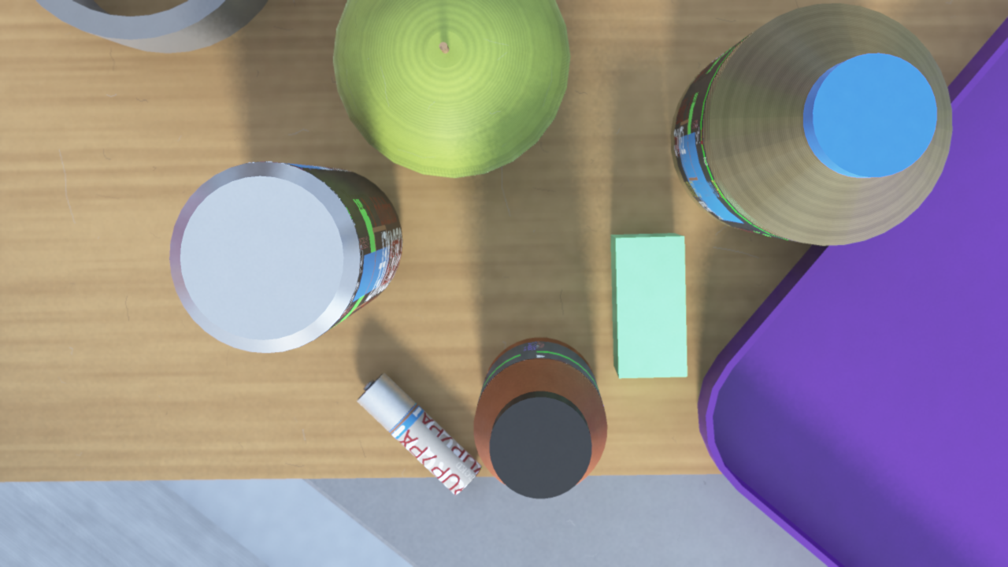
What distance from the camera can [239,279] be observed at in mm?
396

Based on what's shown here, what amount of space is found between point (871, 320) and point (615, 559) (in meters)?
0.128

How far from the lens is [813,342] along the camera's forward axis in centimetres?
52.5

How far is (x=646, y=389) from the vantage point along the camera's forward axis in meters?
0.530

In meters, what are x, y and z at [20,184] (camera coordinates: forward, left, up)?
(0.531, 0.178, 0.036)

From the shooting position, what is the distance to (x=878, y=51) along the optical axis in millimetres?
378

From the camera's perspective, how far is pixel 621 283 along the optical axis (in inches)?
19.39

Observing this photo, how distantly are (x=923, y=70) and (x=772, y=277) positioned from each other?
0.488 ft

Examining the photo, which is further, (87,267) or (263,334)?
(87,267)

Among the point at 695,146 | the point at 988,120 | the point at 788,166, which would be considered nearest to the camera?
the point at 788,166

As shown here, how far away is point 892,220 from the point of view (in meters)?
0.401

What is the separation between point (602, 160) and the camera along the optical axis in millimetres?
525

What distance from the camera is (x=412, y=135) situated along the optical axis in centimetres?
46.3

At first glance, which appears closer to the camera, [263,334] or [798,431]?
[263,334]

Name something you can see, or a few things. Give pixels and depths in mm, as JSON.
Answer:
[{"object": "can", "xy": [282, 253], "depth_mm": 396}, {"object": "battery", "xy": [419, 433], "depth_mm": 519}]

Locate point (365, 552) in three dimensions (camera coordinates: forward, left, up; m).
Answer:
(1.341, 0.129, -0.250)

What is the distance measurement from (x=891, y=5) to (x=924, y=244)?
0.087m

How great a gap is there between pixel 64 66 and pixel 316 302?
0.190 m
